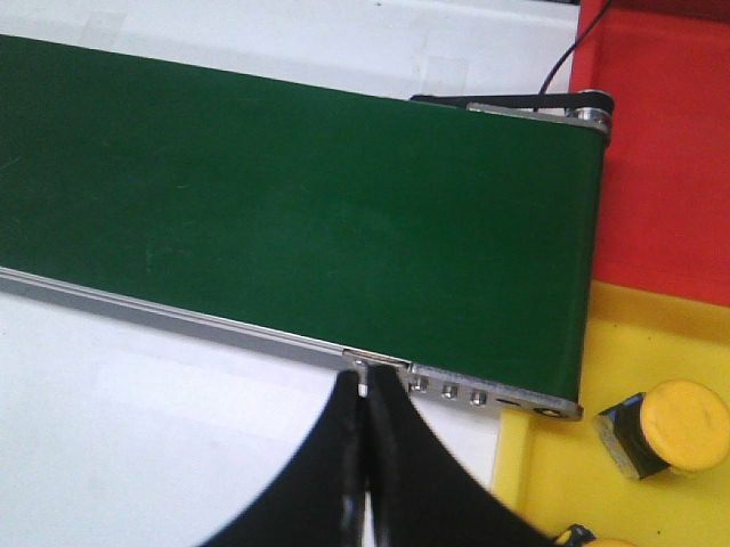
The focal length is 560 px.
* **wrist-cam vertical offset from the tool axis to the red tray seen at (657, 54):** 7 cm up.
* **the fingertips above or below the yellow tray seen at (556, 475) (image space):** Above.
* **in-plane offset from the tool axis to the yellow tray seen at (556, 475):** 10 cm right; 15 cm down.
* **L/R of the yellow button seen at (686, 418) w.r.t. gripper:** Right.
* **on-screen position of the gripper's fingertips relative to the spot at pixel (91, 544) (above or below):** Above.
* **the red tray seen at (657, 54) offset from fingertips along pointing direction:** 34 cm.
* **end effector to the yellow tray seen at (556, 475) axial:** 15 cm.
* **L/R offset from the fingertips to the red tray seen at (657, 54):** 21 cm right.
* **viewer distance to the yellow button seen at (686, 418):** 24 cm.
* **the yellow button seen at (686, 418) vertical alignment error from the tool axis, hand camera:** 8 cm down.
